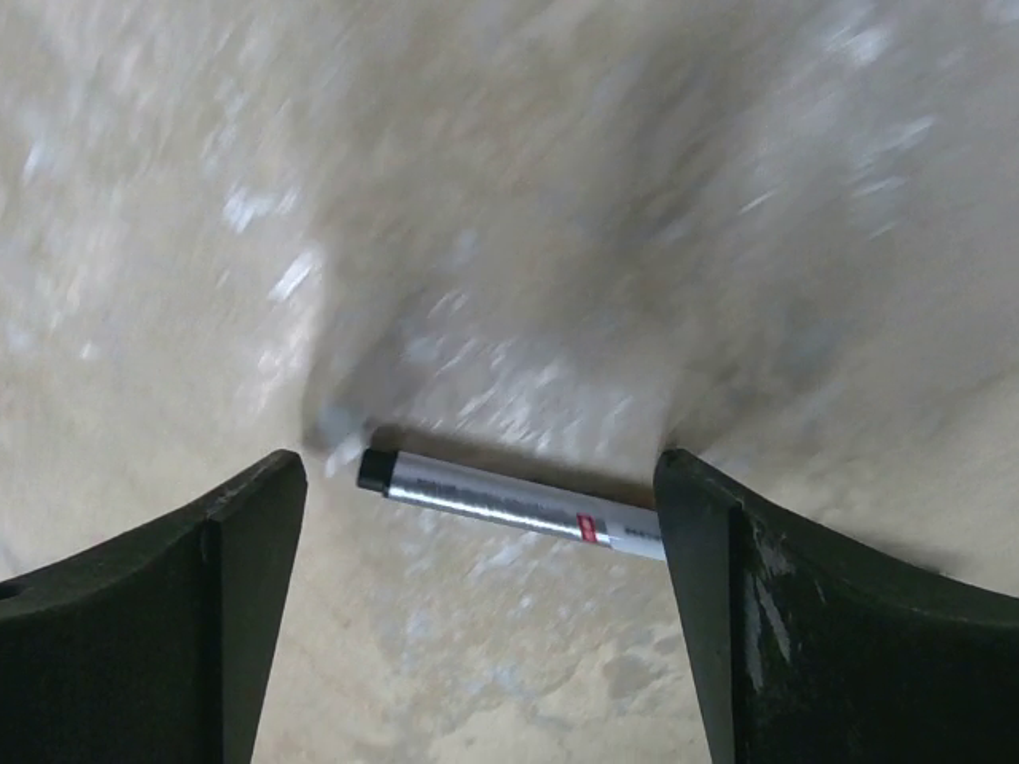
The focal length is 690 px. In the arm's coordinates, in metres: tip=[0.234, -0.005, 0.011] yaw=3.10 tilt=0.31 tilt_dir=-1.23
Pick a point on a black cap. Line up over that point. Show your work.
Black cap: at (378, 460)
Going straight down, the gripper lands at: (482, 494)
Offset right in the image ≈ -0.024 m
Offset up in the image ≈ 0.006 m
Image right, in the arm's axes = (cos(yaw), sin(yaw)) = (cos(3.10), sin(3.10)) = (-0.999, 0.042)
Image up, in the arm's axes = (-sin(yaw), cos(yaw)) = (-0.042, -0.999)
Move = offset right × image right + offset up × image up = -0.024 × (-0.999, 0.042) + 0.006 × (-0.042, -0.999) = (0.024, -0.007) m
New position = tip + move = (0.234, -0.005) + (0.024, -0.007) = (0.258, -0.012) m
Length of the move = √(0.024² + (-0.007)²) = 0.025 m
Lined up before moving (within 0.02 m)? 0.025 ≥ 0.02, so no
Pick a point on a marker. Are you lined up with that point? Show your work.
Marker: at (443, 486)
Going straight down, the gripper lands at: (482, 494)
Offset right in the image ≈ -0.009 m
Offset up in the image ≈ 0.002 m
Image right, in the arm's axes = (cos(yaw), sin(yaw)) = (cos(3.10), sin(3.10)) = (-0.999, 0.042)
Image up, in the arm's axes = (-sin(yaw), cos(yaw)) = (-0.042, -0.999)
Move = offset right × image right + offset up × image up = -0.009 × (-0.999, 0.042) + 0.002 × (-0.042, -0.999) = (0.009, -0.002) m
New position = tip + move = (0.234, -0.005) + (0.009, -0.002) = (0.243, -0.007) m
Length of the move = √(0.009² + (-0.002)²) = 0.009 m
Lined up (within 0.02 m)? 0.009 < 0.02, so yes
